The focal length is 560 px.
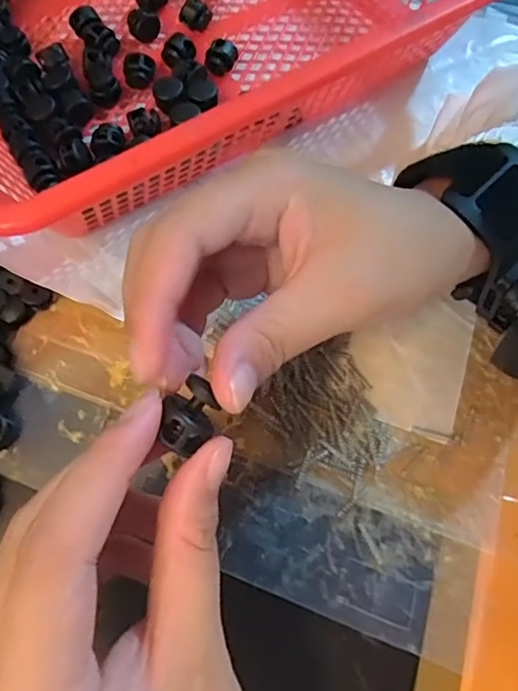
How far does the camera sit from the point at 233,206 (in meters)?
0.166

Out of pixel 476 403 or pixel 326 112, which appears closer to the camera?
pixel 476 403

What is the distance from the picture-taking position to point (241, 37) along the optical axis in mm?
315

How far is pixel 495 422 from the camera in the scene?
0.845ft

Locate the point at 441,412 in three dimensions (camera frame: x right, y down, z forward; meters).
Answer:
(0.078, 0.027, 0.258)

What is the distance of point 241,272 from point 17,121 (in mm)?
158

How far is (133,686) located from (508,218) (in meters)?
0.186

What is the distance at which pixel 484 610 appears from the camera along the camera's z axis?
0.769 feet

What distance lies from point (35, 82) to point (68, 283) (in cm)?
11.6

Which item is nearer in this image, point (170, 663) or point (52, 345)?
point (170, 663)

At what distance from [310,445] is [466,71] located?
24.0 centimetres

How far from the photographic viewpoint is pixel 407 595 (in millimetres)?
236

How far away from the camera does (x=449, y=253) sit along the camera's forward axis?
200 mm

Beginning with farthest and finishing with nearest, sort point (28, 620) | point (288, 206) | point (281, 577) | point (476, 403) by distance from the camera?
point (476, 403) → point (281, 577) → point (288, 206) → point (28, 620)

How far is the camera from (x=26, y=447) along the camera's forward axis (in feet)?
0.801

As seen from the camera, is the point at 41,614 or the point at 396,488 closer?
the point at 41,614

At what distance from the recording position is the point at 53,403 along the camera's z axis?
249mm

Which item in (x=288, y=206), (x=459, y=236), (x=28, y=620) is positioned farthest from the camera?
(x=459, y=236)

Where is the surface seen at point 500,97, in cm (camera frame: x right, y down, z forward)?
(10.6, -11.2, 24.5)

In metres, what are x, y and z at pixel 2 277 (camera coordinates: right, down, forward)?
(-0.120, -0.033, 0.253)

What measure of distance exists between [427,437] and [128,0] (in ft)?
0.980

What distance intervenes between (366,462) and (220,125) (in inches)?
5.90

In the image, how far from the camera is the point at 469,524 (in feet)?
0.801
